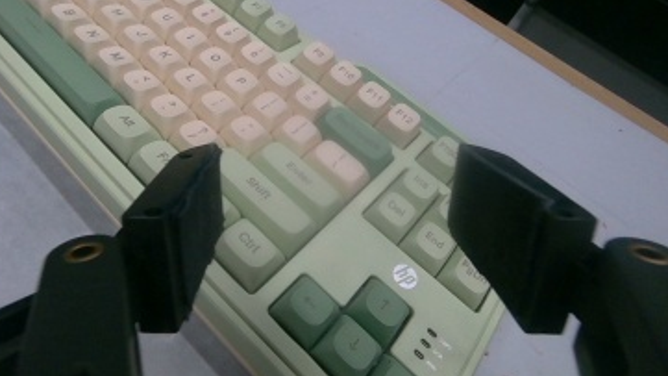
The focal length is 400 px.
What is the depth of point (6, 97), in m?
0.179
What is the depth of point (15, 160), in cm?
16.7
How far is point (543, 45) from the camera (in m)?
1.489
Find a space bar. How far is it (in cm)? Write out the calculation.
Location: (80, 86)
Opposite edges: (19, 53), (47, 26)
Apparent span = √((47 − 19)² + (53 − 26)²) = 39 px
Real span ≈ 1.7 cm
Depth = focal length × real span ÷ apparent span = 400 × 1.7 ÷ 39 = 17.4 cm
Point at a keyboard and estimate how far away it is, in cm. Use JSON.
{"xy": [150, 63], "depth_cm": 18.7}
